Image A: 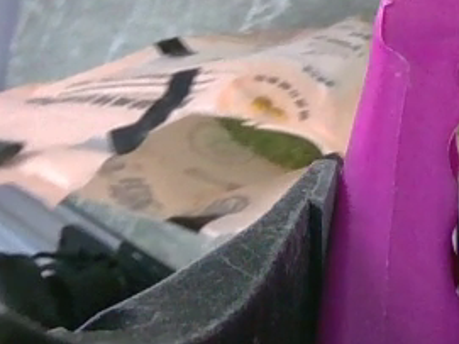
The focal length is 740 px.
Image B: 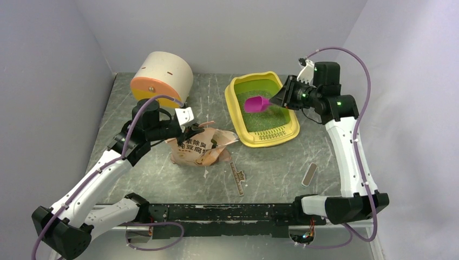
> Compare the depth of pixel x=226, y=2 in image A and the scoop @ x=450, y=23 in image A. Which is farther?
pixel x=226, y=2 in image A
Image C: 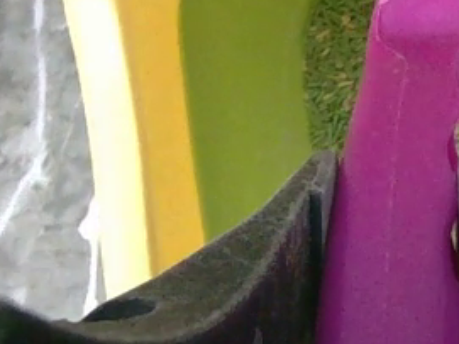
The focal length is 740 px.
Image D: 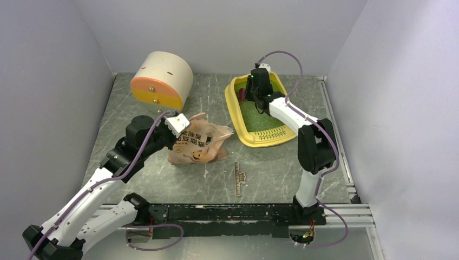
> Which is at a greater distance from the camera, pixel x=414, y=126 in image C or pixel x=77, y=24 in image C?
pixel x=77, y=24 in image C
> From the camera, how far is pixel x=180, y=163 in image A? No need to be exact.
approx. 14 inches
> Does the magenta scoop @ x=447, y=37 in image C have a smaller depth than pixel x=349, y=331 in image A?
no
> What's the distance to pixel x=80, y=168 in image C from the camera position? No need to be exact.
approx. 14 inches
